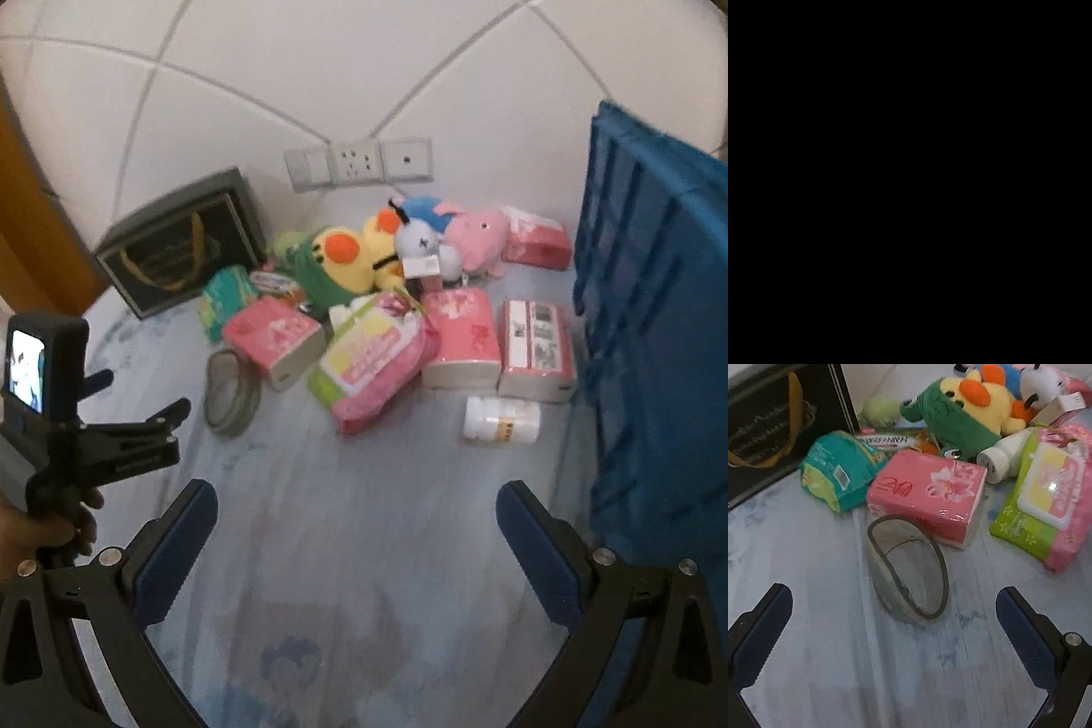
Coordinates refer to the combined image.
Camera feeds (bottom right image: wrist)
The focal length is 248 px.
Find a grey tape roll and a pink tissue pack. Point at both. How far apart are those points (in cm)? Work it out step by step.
Grey tape roll: pixel (907, 568), depth: about 25.8 cm
Pink tissue pack: pixel (927, 495), depth: about 24.8 cm
Offset across the image: about 7.8 cm
Depth offset = 25.8 - 24.8 = 1.0 cm
Total distance = sqrt(offset across the image^2 + depth offset^2) = sqrt(7.8^2 + 1.0^2) = 7.9 cm
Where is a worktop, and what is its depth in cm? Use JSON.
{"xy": [812, 666], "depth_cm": 20.7}
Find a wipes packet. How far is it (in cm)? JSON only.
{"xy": [1049, 493], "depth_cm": 21.7}
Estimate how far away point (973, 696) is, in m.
0.168
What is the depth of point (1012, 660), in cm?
18.1
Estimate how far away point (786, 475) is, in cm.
38.3
